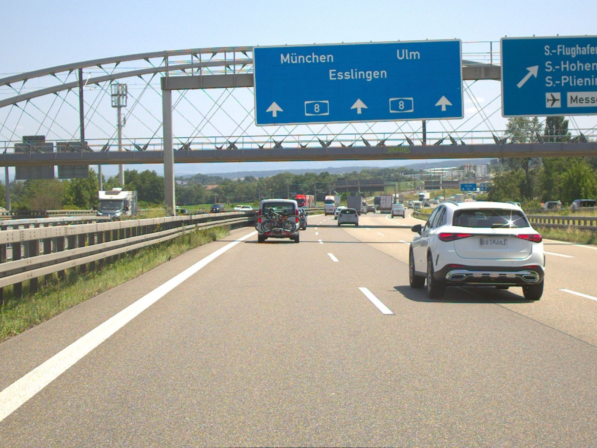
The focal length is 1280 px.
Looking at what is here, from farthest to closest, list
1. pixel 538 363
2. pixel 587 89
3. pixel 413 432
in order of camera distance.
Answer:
pixel 587 89, pixel 538 363, pixel 413 432

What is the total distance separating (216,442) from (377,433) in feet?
3.84

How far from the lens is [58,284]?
2230 centimetres

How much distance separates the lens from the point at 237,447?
26.9 ft

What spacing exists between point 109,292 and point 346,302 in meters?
4.20

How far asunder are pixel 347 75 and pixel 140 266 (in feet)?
94.1

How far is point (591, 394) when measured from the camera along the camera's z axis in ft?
35.7

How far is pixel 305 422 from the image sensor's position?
30.5 feet

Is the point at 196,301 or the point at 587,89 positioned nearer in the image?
the point at 196,301

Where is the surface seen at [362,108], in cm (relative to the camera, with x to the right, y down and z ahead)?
(284, -506, 5669)

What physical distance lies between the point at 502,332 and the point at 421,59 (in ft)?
135

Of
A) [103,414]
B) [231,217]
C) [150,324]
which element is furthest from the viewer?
[231,217]

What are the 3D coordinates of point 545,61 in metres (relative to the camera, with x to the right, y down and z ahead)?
(10.93, -7.14, 56.55)

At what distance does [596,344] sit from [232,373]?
5.05 m

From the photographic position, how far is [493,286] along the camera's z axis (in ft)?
63.3

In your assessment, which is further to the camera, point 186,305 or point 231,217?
point 231,217

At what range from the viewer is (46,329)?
16399 millimetres

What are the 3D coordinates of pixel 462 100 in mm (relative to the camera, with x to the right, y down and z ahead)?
(7251, -5432, 56631)

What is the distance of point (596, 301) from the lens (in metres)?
22.1

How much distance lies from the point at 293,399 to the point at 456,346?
455 centimetres

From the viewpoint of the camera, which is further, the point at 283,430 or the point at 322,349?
the point at 322,349

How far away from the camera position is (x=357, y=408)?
32.3 feet

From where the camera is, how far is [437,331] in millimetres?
16270
